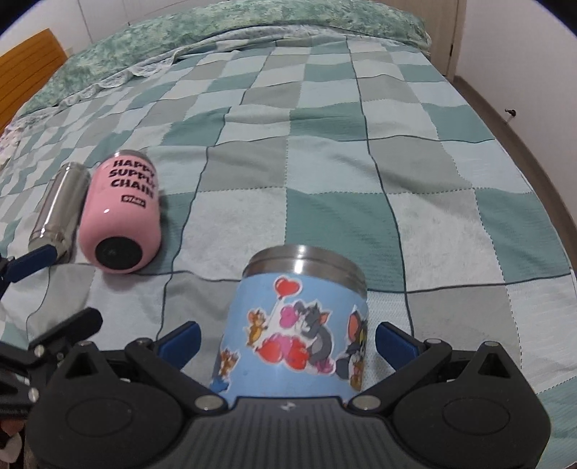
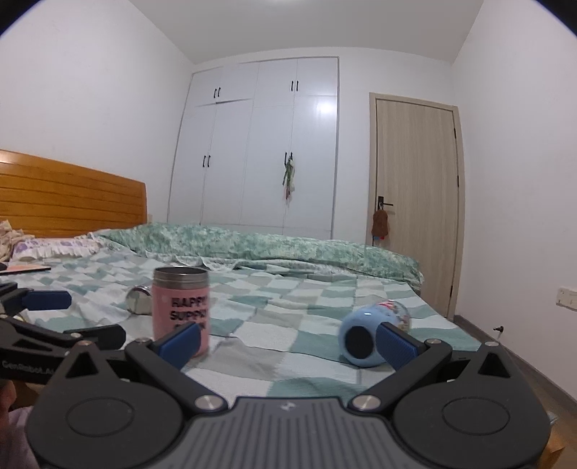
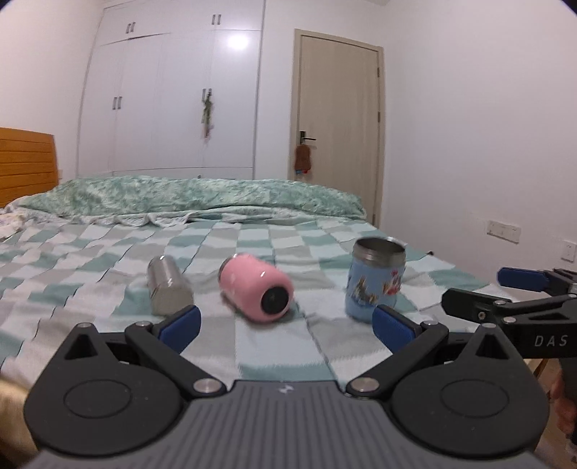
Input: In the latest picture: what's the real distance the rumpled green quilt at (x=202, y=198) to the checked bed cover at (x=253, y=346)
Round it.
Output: About 88 cm, straight-line.
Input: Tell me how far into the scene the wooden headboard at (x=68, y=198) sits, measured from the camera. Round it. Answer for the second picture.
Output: It's about 130 cm away.
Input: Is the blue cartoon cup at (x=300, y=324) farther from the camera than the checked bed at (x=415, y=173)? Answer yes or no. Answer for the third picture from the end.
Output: No.
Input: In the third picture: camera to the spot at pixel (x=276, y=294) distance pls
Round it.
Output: Its depth is about 35 cm.
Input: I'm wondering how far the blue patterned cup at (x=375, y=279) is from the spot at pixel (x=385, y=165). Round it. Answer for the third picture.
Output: Best guess: 233 cm.
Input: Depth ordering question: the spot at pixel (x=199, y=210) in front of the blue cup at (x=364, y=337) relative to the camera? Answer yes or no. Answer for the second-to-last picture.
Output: No.
